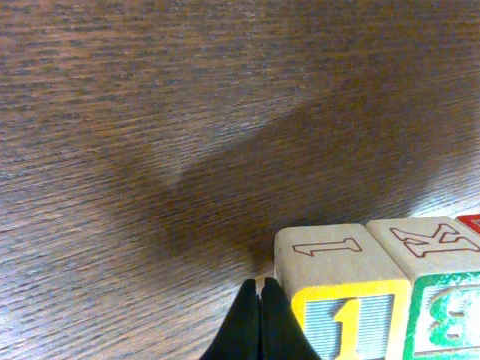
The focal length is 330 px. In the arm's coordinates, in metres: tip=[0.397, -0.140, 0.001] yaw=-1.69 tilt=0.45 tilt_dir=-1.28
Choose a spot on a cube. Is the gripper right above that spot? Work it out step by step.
Cube: pixel (466, 279)
Spot straight below the gripper: (246, 274)
Offset right in the picture ≈ 0.044 m
Offset up in the picture ≈ 0.013 m
Picture right, in the arm's axes = (cos(yaw), sin(yaw)) = (cos(-1.69), sin(-1.69)) = (-0.119, -0.993)
Picture up, in the arm's axes = (-sin(yaw), cos(yaw)) = (0.993, -0.119)
Move = offset right · picture right + offset up · picture up = 0.044 · (-0.119, -0.993) + 0.013 · (0.993, -0.119) = (0.008, -0.045) m
Goal = tip + move = (0.397, -0.140) + (0.008, -0.045) = (0.405, -0.185) m
Distance to move = √(0.008² + (-0.045)²) = 0.046 m
Lined up (within 0.02 m)? 0.046 ≥ 0.02, so no
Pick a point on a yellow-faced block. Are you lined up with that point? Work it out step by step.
Yellow-faced block: pixel (341, 279)
Spot straight below the gripper: (246, 274)
Offset right in the picture ≈ 0.013 m
Offset up in the picture ≈ 0.014 m
Picture right, in the arm's axes = (cos(yaw), sin(yaw)) = (cos(-1.69), sin(-1.69)) = (-0.119, -0.993)
Picture up, in the arm's axes = (-sin(yaw), cos(yaw)) = (0.993, -0.119)
Move = offset right · picture right + offset up · picture up = 0.013 · (-0.119, -0.993) + 0.014 · (0.993, -0.119) = (0.012, -0.015) m
Goal = tip + move = (0.397, -0.140) + (0.012, -0.015) = (0.409, -0.155) m
Distance to move = √(0.012² + (-0.015)²) = 0.019 m
Lined up (within 0.02 m)? 0.019 < 0.02, so yes
